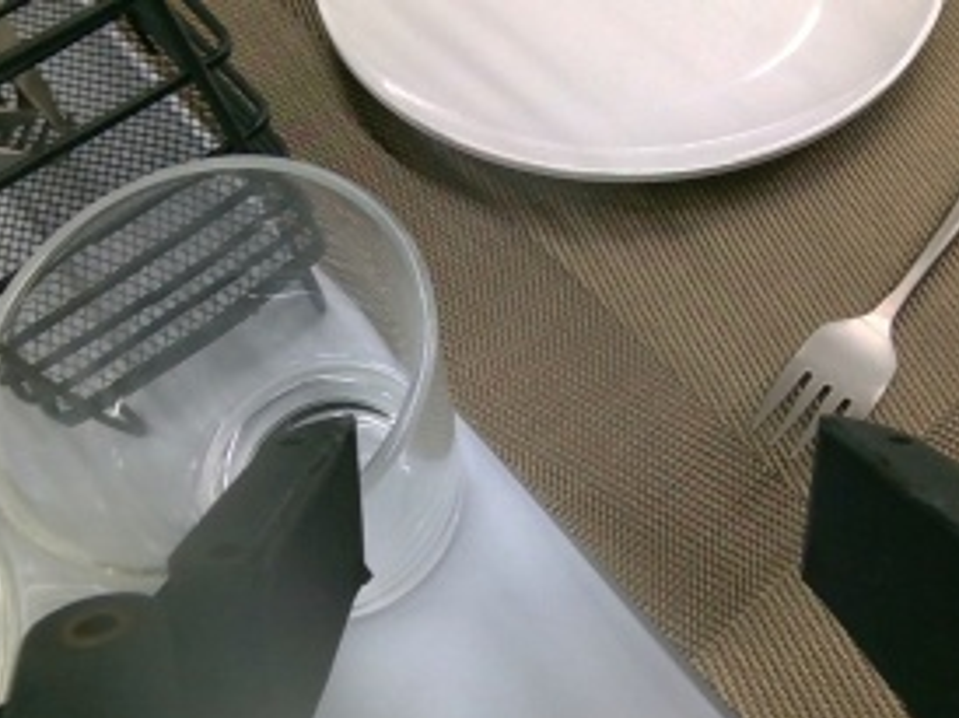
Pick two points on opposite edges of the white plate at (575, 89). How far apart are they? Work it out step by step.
True size ≈ 14.7 cm
Edge pixels: (369, 89), (883, 89)
Apparent size = 883 - 369 = 514 px
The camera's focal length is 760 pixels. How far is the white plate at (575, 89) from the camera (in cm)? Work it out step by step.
Distance from the camera = focal length × true size / apparent size = 760 × 14.7 / 514 = 21.7 cm
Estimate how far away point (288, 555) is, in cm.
7.7
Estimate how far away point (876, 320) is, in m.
0.20
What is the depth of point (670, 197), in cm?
22.4
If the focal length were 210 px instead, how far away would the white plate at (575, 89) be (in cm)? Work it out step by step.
Distance from the camera = focal length × true size / apparent size = 210 × 14.7 / 514 = 6.0 cm
